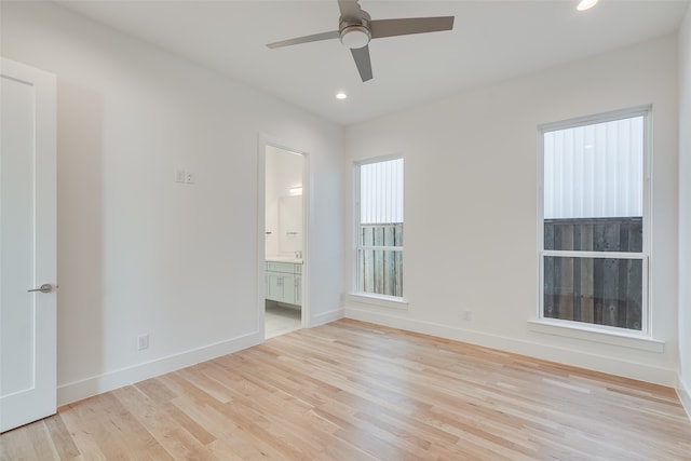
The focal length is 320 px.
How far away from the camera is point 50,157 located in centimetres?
217

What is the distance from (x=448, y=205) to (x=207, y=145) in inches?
110

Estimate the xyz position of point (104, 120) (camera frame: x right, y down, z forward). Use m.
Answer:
(-1.93, -0.88, 2.56)

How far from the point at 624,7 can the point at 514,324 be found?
2.84 metres

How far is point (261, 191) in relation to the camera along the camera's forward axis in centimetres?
370

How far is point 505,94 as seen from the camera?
3.47 meters

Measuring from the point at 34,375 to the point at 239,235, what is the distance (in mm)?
1880

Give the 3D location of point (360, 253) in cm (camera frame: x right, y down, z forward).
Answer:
(22, 35, 492)

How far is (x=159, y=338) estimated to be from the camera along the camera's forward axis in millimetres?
2865

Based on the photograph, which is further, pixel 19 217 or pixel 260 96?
pixel 260 96

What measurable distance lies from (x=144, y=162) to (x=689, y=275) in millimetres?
4327

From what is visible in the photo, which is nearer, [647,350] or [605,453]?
[605,453]

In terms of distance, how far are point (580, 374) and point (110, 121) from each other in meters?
4.58

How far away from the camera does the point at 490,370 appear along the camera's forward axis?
9.66 ft

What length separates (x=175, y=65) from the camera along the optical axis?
118 inches

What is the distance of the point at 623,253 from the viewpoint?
290 centimetres

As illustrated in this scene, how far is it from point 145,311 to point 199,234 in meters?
0.82

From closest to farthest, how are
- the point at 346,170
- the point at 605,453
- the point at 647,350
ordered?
the point at 605,453
the point at 647,350
the point at 346,170

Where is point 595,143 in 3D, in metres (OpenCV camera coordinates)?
(2.40, -0.84, 3.08)

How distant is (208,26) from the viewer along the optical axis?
257 cm

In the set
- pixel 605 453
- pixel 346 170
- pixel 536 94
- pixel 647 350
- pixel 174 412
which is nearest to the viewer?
pixel 605 453

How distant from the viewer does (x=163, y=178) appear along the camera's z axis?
290 centimetres

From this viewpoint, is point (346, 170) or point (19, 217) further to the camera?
point (346, 170)
